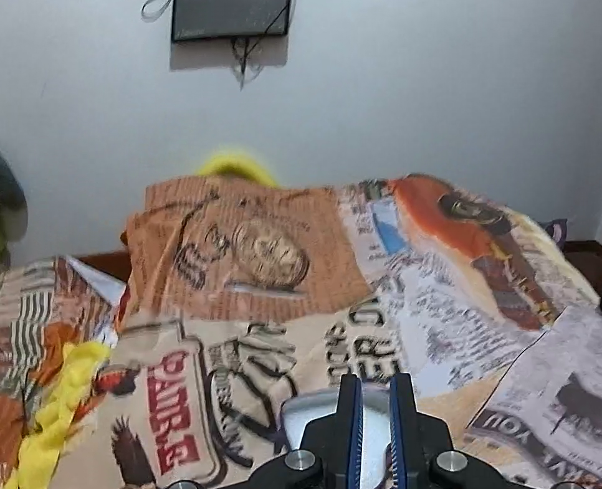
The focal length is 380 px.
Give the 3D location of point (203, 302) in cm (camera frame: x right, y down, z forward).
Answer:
(-13.7, 7.7, 51.9)

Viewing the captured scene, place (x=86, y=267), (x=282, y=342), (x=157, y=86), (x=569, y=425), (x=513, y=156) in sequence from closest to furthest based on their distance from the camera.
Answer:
(x=569, y=425) < (x=282, y=342) < (x=86, y=267) < (x=157, y=86) < (x=513, y=156)

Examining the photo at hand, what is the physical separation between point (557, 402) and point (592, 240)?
223.1 centimetres

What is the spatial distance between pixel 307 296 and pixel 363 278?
0.330 feet

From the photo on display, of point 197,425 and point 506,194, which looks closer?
point 197,425

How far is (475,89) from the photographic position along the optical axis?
4.566 feet

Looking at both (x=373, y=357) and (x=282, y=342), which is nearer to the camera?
(x=373, y=357)

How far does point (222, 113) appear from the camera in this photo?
4.326 ft

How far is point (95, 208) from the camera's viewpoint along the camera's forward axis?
54.08 inches

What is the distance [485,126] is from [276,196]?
1.173 m

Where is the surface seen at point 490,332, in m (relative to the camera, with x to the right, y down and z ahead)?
(0.197, 0.090, 0.358)

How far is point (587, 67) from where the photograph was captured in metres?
1.366

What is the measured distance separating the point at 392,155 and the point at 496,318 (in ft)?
3.846

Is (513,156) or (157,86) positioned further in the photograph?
(513,156)

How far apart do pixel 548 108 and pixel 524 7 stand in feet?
1.693

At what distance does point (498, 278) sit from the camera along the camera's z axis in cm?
54.9

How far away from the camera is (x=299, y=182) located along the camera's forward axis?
148.4 centimetres

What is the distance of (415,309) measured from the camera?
0.433m

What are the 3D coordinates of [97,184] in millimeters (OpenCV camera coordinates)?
(-803, -251, 1337)

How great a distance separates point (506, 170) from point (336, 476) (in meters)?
1.821

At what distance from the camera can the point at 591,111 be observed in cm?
147.7

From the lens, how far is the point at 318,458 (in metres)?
0.075

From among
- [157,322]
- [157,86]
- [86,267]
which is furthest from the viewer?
[157,86]
